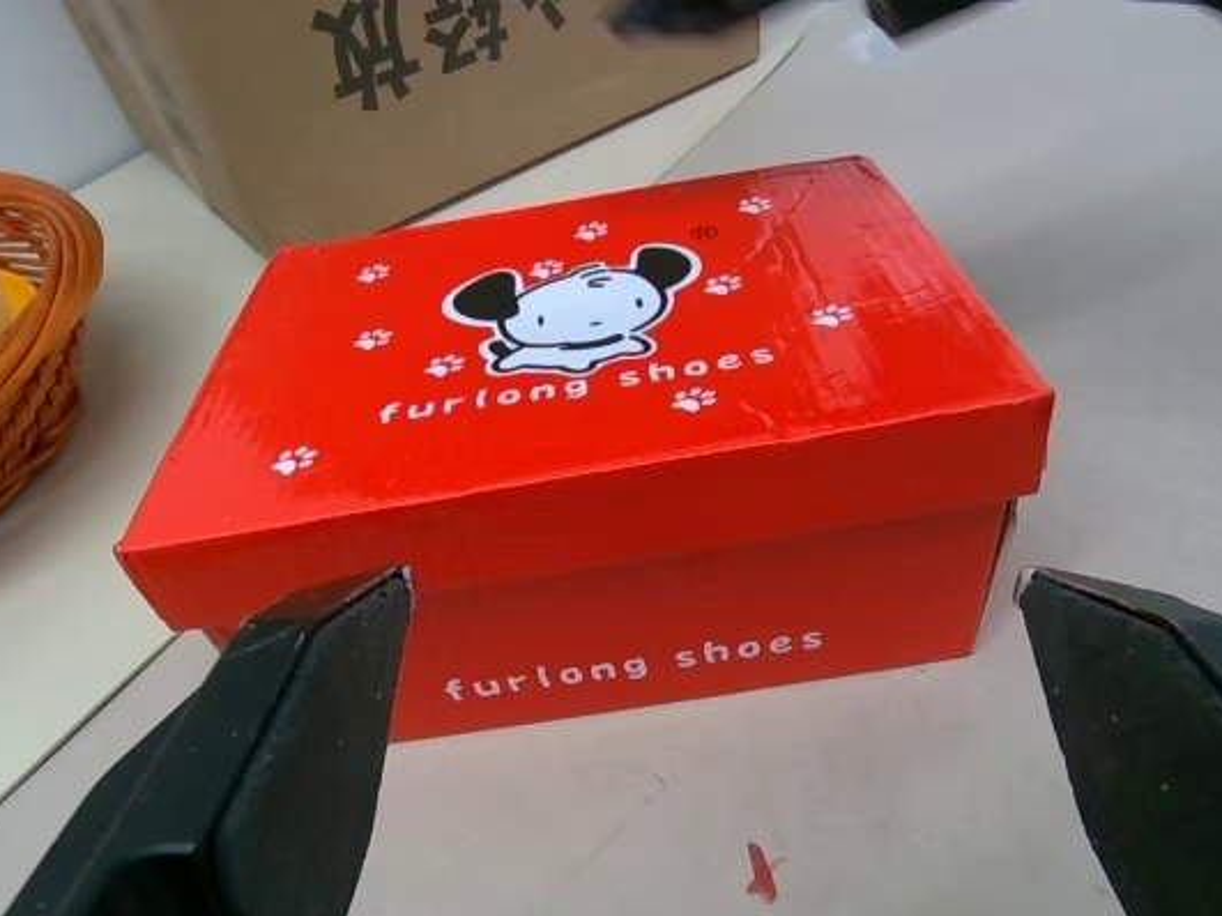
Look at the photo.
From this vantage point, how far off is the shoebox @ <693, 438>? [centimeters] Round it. 20 centimeters.
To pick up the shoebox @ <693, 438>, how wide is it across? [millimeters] 205 millimeters.
